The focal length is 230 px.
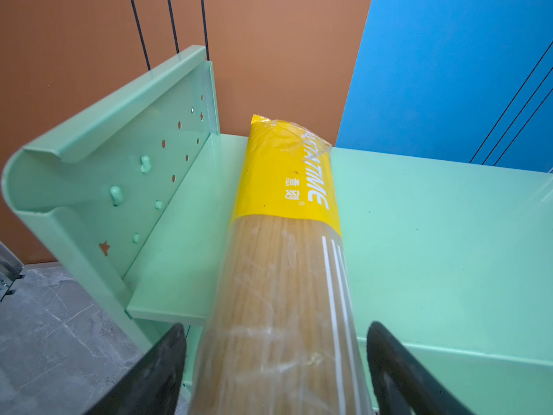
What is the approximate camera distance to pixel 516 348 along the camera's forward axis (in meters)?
0.129

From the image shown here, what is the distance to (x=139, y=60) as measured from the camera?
282 mm

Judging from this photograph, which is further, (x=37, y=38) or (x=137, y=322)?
(x=37, y=38)

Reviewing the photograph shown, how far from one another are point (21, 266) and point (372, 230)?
2.118 ft

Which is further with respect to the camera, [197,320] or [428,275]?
[428,275]

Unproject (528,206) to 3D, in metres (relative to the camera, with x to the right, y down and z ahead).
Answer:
(0.237, -0.001, 0.217)

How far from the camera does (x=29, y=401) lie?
12.29 inches

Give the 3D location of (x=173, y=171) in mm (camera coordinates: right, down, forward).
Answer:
(-85, -28, 191)

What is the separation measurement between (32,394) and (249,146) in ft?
1.411

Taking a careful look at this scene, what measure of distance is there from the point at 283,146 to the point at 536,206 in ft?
0.805

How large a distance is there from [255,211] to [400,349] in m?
0.090

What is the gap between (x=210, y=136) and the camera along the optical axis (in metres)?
0.266

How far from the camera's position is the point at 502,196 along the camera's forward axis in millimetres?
225

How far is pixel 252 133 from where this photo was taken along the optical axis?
228 millimetres

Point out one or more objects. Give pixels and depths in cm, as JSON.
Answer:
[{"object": "perforated side panel", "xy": [155, 172], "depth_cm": 16.5}]

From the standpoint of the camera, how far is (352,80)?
1.120ft

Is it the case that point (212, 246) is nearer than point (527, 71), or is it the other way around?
point (212, 246)

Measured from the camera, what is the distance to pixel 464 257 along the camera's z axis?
17.0 centimetres
